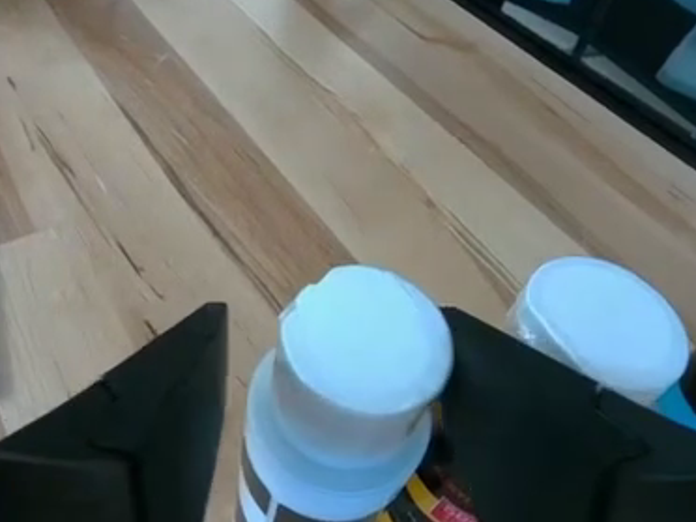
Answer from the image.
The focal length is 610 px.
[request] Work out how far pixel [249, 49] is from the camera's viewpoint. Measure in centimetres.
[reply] 31.5 centimetres.
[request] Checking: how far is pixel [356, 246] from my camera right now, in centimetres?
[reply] 23.9 centimetres.
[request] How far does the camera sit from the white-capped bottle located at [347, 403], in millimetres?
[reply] 86 millimetres.
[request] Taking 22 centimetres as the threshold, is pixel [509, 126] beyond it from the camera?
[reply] Yes.
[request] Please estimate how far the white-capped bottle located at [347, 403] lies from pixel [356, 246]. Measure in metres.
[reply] 0.156 metres.
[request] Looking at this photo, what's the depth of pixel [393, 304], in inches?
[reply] 3.8 inches.
